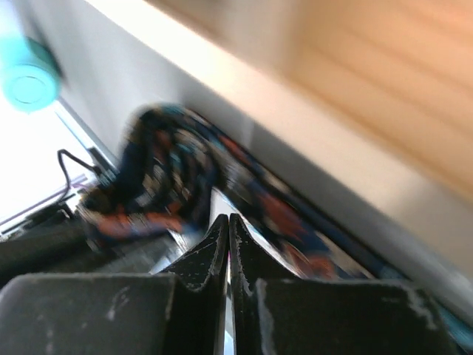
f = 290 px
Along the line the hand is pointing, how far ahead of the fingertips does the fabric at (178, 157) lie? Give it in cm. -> Measured along the approach axis, the fingertips are short of the fabric at (178, 157) by 1.8 centimeters.
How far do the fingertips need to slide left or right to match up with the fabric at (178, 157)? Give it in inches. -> The horizontal offset in the image from the tool tip to the fabric at (178, 157) is 1.0 inches to the left.
